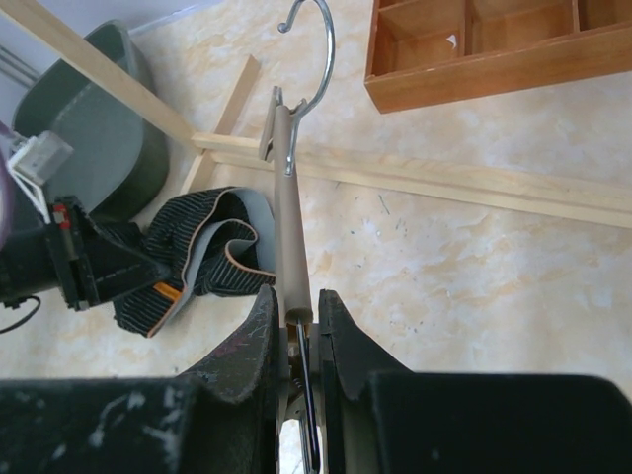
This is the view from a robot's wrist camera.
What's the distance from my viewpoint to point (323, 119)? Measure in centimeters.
About 47.0 centimeters.

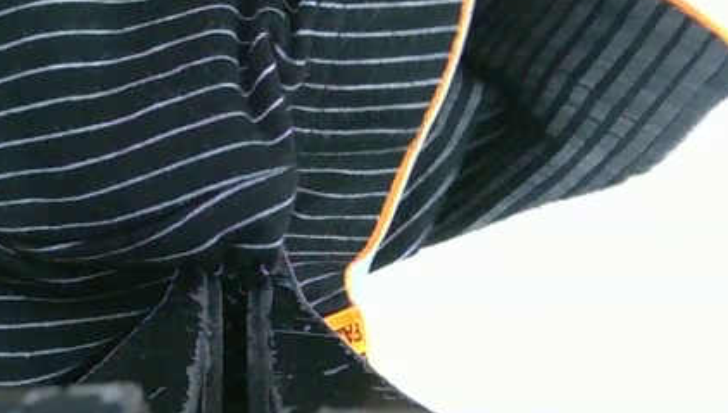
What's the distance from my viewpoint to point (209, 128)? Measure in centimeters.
About 11.4 centimeters.

